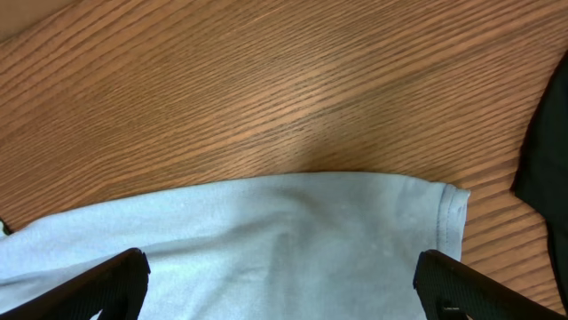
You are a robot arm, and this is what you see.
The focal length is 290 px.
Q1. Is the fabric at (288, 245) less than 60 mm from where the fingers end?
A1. No

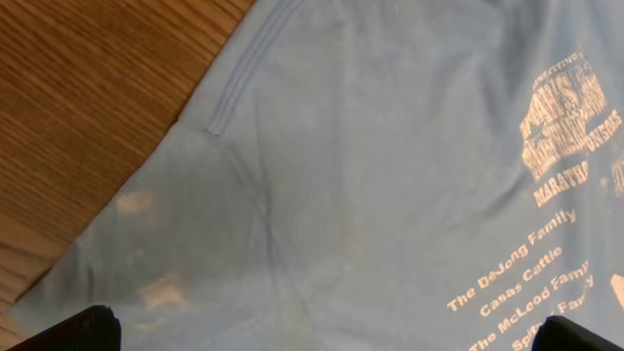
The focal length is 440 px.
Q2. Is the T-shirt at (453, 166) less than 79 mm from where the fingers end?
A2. No

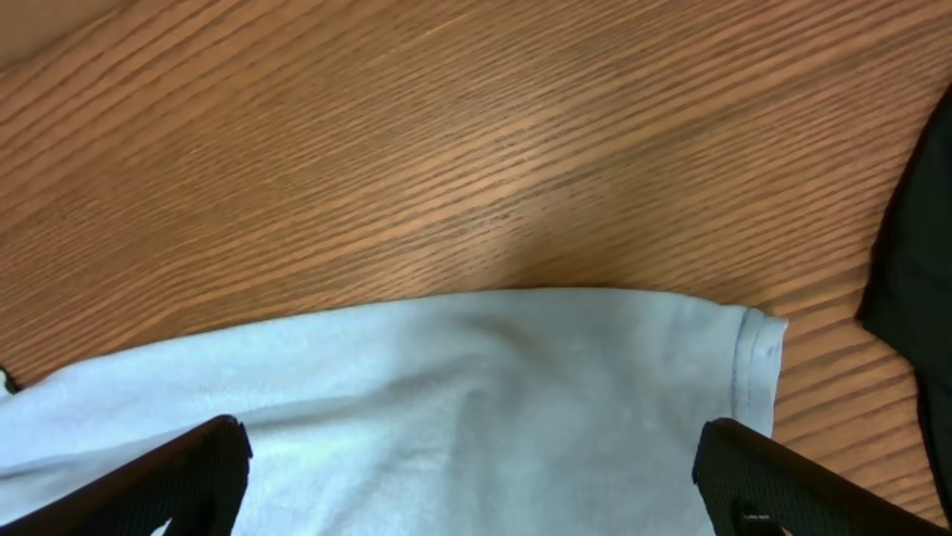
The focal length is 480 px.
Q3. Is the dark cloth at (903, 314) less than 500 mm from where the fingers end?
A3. Yes

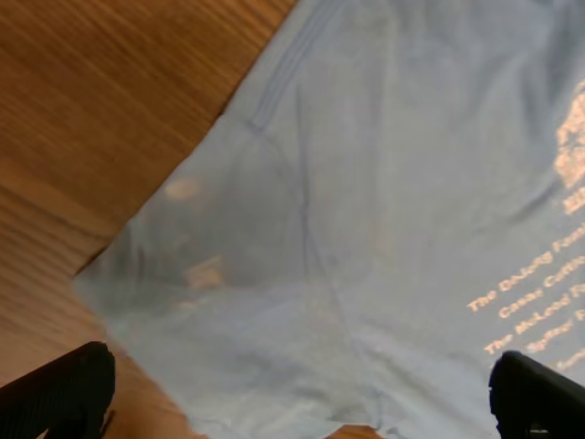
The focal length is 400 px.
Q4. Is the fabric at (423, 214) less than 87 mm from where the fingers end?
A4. No

